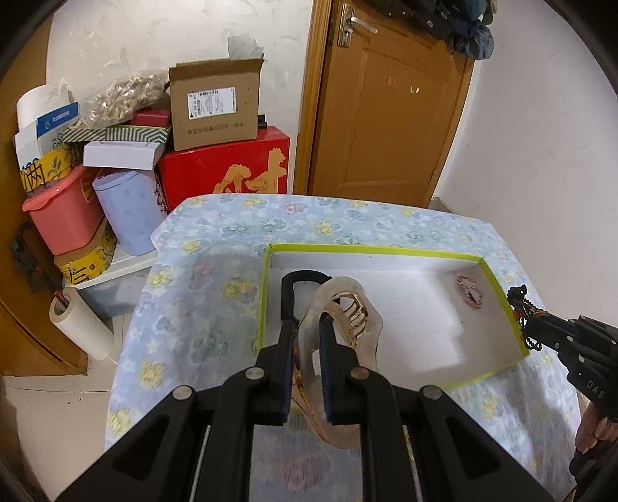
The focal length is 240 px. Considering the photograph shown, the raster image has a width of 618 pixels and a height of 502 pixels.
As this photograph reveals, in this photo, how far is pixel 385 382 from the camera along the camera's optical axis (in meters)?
0.07

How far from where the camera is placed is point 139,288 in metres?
0.64

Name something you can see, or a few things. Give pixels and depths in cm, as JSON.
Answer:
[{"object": "hair clip", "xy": [344, 321], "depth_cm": 12.6}]

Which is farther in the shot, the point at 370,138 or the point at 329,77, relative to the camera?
the point at 370,138

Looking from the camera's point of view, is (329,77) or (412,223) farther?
(329,77)

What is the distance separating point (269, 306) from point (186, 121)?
1.894 ft

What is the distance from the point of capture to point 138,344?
170mm

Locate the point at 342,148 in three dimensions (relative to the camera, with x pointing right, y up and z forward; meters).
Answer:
(0.149, 0.474, 0.877)

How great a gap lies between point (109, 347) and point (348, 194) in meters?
1.19

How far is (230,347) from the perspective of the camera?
0.608 ft

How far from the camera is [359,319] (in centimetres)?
12.7

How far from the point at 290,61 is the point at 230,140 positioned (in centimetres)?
36.7

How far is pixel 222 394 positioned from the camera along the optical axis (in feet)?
0.20

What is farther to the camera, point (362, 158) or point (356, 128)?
point (362, 158)

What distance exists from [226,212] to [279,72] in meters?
0.64

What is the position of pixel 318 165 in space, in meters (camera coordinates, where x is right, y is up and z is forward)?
(0.050, 0.403, 0.903)

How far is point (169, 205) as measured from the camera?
622mm

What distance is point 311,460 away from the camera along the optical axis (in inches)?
5.04
